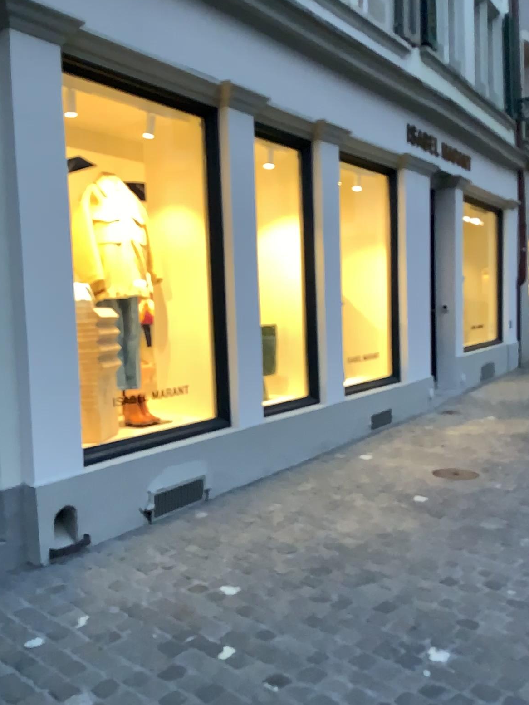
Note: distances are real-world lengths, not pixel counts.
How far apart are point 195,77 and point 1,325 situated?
6.90ft

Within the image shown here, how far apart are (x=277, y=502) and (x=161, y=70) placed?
2730 millimetres

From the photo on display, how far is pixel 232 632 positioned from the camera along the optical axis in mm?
2792

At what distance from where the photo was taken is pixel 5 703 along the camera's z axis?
2347 millimetres

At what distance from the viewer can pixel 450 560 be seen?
3453 mm

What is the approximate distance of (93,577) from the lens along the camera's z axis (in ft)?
11.0

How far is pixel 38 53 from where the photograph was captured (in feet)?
11.7

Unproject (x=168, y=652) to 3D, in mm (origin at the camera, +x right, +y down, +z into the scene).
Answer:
(-359, 1120, 2640)

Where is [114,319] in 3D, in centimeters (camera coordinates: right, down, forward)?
(-99, -22, 472)

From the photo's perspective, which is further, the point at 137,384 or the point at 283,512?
the point at 137,384

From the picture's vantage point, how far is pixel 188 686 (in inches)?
95.0

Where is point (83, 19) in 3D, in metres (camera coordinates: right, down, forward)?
(-0.93, -1.71, 3.74)

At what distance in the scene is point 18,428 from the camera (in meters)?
3.55

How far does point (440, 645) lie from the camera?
2639 millimetres

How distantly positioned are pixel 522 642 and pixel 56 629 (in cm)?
182

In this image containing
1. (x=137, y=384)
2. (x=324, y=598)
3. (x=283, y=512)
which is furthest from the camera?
(x=137, y=384)

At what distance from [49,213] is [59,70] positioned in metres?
0.83

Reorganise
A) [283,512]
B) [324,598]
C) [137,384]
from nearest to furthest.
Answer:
[324,598], [283,512], [137,384]

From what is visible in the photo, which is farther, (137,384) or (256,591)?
(137,384)

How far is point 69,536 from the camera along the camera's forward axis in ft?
12.2

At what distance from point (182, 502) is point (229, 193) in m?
2.12

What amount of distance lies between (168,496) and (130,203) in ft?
6.56
